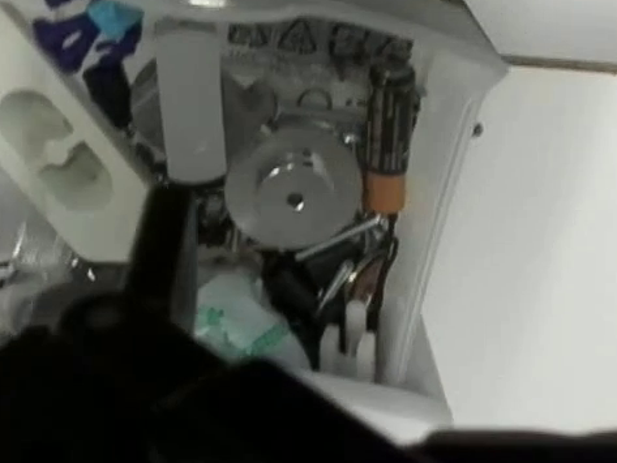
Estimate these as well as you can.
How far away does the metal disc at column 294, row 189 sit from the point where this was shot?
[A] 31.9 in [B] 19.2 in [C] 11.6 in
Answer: C
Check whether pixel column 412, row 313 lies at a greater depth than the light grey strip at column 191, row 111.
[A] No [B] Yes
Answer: B
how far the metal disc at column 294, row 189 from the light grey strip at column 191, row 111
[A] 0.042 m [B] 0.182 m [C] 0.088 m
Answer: A
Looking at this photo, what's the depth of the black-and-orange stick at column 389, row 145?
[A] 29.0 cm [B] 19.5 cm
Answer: A
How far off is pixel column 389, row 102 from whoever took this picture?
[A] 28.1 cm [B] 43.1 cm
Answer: A
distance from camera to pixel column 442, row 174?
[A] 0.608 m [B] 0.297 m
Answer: B
